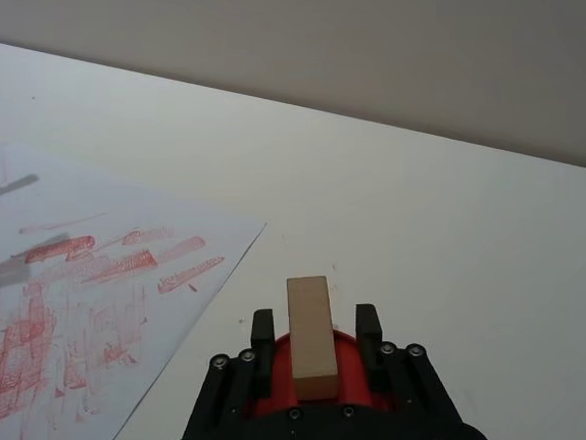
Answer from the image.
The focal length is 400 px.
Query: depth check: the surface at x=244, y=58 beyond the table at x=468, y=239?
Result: Yes.
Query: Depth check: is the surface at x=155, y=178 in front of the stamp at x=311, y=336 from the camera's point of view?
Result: No.
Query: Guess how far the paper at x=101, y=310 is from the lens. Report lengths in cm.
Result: 23.1
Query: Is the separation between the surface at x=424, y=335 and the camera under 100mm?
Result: No.
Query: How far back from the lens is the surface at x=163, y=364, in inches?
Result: 8.1
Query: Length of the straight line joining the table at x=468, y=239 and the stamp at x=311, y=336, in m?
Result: 0.159
